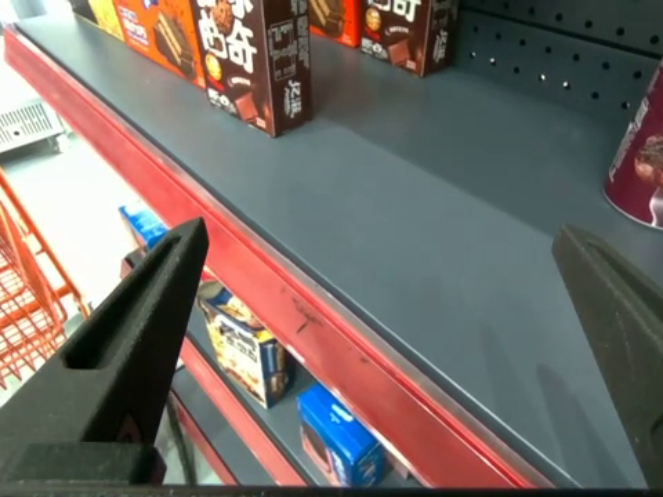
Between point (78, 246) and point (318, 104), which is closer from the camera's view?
point (318, 104)

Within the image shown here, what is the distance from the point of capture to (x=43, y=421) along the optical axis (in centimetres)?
6.8

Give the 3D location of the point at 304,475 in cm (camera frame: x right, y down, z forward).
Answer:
(-3.3, 29.2, 58.2)

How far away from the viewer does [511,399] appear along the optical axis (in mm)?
219

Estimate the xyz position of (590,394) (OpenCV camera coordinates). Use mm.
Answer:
(129, 72, 217)

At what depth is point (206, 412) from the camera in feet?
2.935

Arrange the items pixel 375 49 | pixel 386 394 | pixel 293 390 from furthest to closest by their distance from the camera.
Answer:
pixel 293 390 > pixel 375 49 > pixel 386 394

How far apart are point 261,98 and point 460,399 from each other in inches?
10.66

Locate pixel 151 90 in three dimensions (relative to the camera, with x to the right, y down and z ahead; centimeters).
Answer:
(-18.3, -16.2, 47.0)

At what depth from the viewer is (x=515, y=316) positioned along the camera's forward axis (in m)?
0.253

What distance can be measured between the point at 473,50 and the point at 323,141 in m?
0.215

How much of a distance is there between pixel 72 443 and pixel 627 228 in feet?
1.099

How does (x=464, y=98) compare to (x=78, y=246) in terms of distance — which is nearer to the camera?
(x=464, y=98)

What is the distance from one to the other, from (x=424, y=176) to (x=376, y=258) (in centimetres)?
9.9

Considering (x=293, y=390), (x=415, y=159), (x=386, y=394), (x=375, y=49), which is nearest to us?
(x=386, y=394)

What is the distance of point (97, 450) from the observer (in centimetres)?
6.4

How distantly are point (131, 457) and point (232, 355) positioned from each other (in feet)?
1.946

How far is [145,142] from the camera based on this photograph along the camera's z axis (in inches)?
15.43

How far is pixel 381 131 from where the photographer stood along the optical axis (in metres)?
0.402

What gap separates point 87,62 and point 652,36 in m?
0.568

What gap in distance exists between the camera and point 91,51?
0.548 meters

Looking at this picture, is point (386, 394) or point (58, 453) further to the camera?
point (386, 394)

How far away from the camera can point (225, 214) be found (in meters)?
0.326
